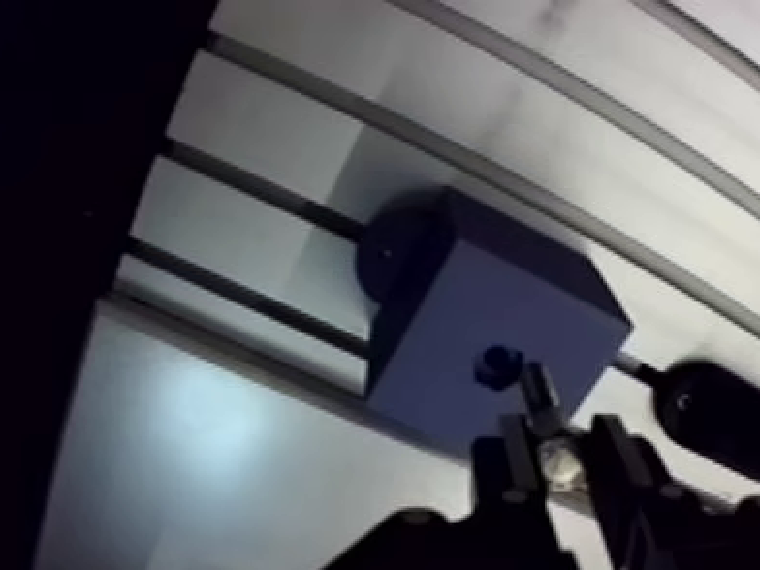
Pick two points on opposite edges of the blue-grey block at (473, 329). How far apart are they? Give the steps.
Actual span: about 9.3 cm
Edges: (420, 433), (526, 227)
Span in the image = sqrt((526 - 420)^2 + (433 - 227)^2) = 232 px
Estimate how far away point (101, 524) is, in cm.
37.9
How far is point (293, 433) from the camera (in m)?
0.35
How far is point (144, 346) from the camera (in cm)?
32.8
